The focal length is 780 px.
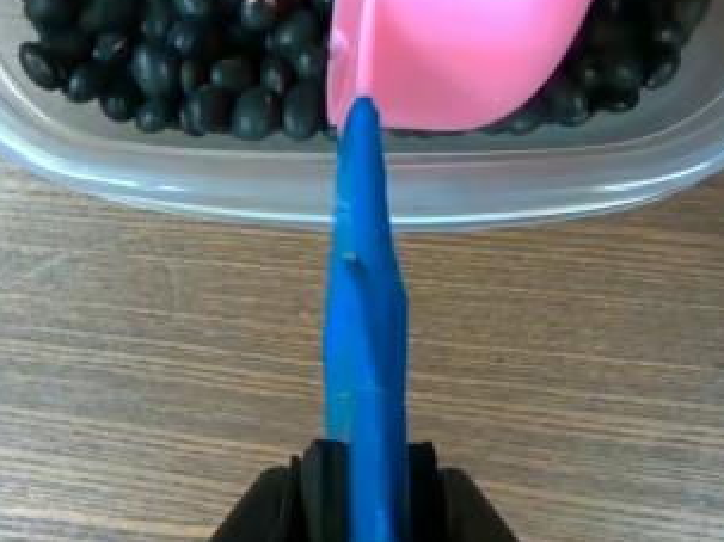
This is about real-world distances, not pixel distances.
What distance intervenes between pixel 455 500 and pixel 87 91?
0.356ft

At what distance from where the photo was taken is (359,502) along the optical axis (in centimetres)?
7.6

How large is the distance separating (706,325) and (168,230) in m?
0.144

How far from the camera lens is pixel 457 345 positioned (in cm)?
20.8

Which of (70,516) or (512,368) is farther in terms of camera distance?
(70,516)

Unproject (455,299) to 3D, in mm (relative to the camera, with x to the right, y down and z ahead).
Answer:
(25, 7, 206)

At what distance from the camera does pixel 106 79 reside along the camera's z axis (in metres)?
0.150

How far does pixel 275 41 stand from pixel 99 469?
13.6 centimetres

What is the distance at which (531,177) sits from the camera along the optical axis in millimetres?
130

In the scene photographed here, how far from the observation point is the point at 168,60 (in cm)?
14.9

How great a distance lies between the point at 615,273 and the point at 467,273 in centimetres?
3.8

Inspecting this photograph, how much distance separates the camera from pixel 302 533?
3.22 inches

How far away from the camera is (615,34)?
0.154 metres

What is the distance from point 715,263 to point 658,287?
1.5 centimetres

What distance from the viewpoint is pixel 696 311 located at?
0.656ft

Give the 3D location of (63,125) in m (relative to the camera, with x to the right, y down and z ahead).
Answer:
(-0.056, -0.027, 0.143)

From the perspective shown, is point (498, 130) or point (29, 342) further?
point (29, 342)

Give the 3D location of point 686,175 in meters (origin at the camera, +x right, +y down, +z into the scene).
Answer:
(0.053, -0.016, 0.125)

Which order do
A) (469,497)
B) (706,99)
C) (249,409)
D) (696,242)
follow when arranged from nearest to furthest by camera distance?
(469,497), (706,99), (696,242), (249,409)

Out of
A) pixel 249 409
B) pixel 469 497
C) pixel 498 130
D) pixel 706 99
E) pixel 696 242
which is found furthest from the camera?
pixel 249 409

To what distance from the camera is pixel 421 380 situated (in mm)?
211

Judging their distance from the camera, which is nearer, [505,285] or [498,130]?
[498,130]

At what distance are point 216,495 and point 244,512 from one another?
0.494 ft
